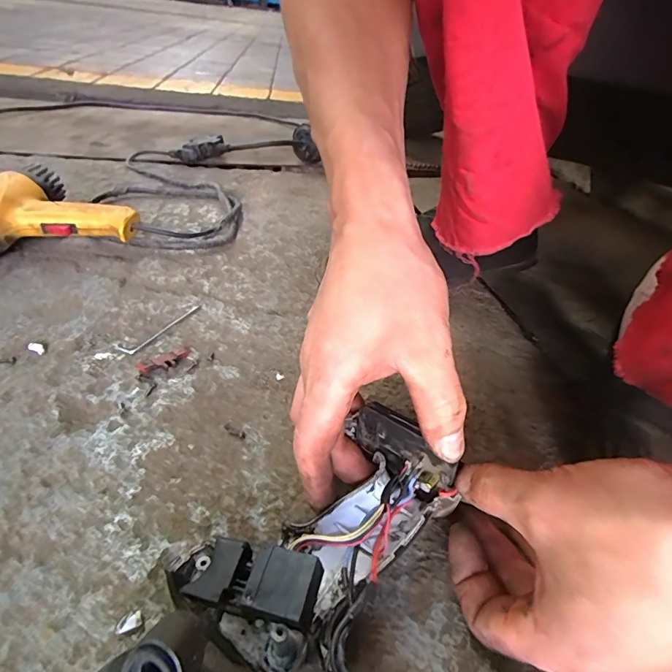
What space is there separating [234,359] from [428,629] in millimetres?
235

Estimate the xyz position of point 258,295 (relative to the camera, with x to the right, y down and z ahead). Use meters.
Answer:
(-0.082, -0.042, 0.443)

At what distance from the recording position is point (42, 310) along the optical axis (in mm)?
393

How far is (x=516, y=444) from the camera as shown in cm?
31.4

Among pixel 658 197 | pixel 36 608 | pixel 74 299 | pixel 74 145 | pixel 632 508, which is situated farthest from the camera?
pixel 74 145

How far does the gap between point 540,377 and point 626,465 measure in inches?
9.36

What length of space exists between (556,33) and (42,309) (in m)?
0.465

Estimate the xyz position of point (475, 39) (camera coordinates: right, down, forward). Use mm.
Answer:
(77, -164, 233)

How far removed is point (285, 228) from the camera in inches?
22.91

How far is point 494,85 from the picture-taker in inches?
9.79

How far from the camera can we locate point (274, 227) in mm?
585

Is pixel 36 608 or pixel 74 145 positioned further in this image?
pixel 74 145

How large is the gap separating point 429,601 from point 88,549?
0.183 metres

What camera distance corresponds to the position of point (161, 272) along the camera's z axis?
0.463m

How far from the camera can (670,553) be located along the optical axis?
135 mm

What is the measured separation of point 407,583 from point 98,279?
404mm

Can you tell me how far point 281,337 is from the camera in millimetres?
389

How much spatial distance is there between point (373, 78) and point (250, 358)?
22.7cm

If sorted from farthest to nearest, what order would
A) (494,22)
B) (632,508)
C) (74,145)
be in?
(74,145), (494,22), (632,508)

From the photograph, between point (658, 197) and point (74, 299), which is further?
point (658, 197)

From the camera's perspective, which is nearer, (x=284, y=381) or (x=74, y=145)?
(x=284, y=381)

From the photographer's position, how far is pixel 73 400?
1.019 feet

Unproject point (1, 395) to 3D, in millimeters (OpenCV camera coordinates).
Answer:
(-243, 43, 307)
